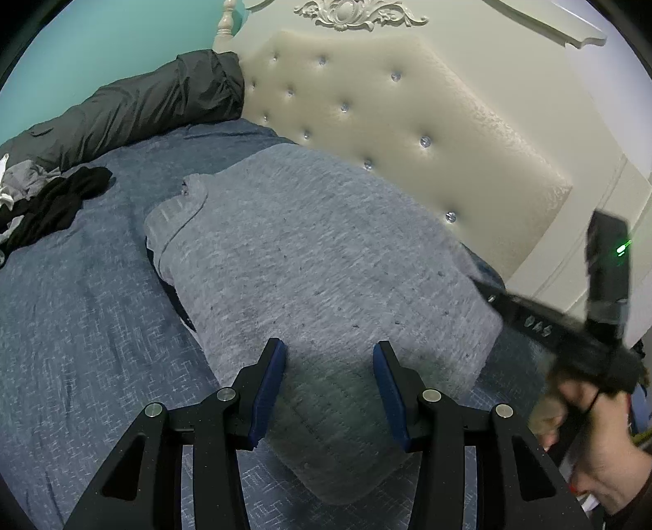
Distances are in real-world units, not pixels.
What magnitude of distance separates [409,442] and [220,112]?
0.89 m

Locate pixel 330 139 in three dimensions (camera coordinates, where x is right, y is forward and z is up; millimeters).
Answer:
(11, 520, 284)

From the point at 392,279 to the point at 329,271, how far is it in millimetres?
42

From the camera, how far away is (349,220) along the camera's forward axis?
19.2 cm

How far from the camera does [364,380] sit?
0.369 feet

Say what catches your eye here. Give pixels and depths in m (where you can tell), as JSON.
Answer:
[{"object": "rolled dark grey duvet", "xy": [133, 105]}, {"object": "grey knit sweater", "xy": [319, 246], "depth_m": 0.170}, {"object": "cream tufted headboard", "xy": [389, 122], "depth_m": 0.406}, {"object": "blue bedspread", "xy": [80, 307]}]

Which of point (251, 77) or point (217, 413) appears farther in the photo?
point (251, 77)

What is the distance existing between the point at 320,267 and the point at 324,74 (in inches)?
20.51

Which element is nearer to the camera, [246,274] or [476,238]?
[246,274]

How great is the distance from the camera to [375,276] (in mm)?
160

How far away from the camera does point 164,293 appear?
25.8 cm

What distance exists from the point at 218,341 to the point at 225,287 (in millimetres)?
32

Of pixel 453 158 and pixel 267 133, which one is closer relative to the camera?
pixel 453 158

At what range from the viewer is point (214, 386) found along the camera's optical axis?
0.20m

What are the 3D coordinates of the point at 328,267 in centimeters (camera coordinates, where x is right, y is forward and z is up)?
(0.2, 15.9, -0.2)

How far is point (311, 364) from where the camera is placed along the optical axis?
0.379 ft

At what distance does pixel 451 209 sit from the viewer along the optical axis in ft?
1.29

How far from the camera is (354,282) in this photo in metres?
0.15
